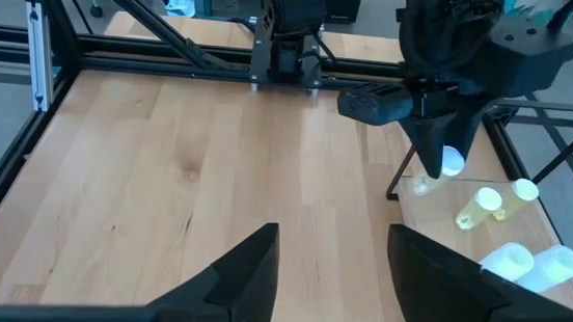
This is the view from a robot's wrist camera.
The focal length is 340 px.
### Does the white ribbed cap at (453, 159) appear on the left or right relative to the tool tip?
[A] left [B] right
B

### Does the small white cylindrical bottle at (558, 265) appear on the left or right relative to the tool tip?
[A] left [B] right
B

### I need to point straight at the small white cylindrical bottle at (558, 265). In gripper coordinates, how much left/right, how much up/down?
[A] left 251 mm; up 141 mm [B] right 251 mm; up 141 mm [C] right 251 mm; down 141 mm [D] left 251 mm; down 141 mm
C

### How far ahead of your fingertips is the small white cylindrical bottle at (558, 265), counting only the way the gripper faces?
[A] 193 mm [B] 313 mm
A

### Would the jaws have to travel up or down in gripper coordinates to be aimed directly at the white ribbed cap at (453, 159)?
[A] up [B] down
B

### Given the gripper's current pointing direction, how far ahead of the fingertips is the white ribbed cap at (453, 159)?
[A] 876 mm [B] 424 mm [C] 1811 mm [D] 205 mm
D

